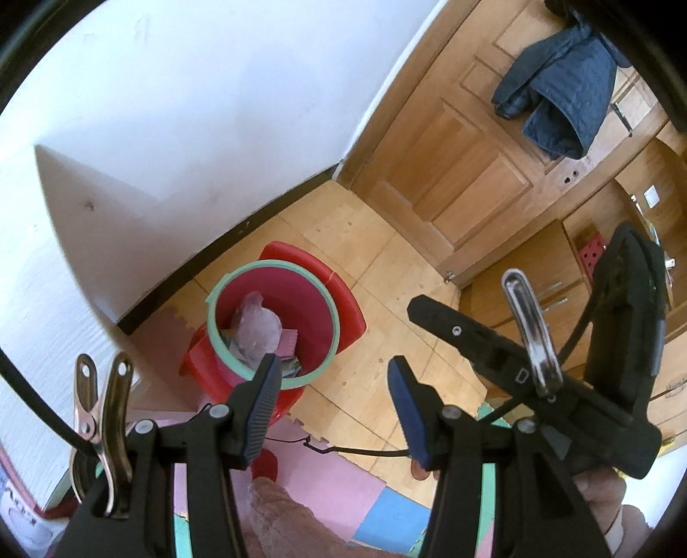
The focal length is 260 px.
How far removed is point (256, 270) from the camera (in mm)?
515

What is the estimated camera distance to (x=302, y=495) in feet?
2.372

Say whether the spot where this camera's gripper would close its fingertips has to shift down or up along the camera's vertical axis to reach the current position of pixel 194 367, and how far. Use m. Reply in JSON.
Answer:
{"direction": "down", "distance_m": 0.144}

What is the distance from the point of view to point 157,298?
0.766 metres

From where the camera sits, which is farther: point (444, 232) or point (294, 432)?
point (444, 232)

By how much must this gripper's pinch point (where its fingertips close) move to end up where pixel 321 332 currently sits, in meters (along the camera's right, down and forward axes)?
(-0.027, 0.051, 0.438)

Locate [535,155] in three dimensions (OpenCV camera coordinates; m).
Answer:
(0.840, -0.575, 0.747)

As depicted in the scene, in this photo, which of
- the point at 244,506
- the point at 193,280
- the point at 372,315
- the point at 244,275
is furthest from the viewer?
the point at 372,315

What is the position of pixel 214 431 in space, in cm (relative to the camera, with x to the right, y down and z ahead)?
(-3.6, 4.2, 6.6)

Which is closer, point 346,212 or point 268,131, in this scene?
point 268,131

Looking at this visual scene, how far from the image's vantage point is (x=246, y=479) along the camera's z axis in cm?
69.3

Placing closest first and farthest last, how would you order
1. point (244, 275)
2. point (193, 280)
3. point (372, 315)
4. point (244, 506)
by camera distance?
point (244, 275), point (244, 506), point (193, 280), point (372, 315)

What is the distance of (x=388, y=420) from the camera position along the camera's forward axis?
97.2 centimetres

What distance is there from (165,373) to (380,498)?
920mm

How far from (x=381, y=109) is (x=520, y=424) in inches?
53.25

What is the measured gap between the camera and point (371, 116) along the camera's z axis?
42.80 inches

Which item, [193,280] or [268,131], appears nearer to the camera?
[268,131]

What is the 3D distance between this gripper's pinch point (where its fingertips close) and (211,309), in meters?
0.346

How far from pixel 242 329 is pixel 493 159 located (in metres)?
1.162

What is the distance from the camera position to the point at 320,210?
4.282ft

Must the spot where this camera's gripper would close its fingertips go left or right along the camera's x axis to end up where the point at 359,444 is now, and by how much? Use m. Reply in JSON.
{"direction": "right", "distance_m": 0.097}

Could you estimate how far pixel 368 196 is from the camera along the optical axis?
4.672 ft

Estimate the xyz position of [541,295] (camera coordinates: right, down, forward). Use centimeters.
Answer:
(85.7, 0.7, 84.2)

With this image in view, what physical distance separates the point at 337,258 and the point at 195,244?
64.5 cm

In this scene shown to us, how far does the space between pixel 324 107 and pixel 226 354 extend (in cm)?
87.4

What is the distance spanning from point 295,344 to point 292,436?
41.3 cm

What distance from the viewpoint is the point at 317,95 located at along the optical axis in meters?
0.681
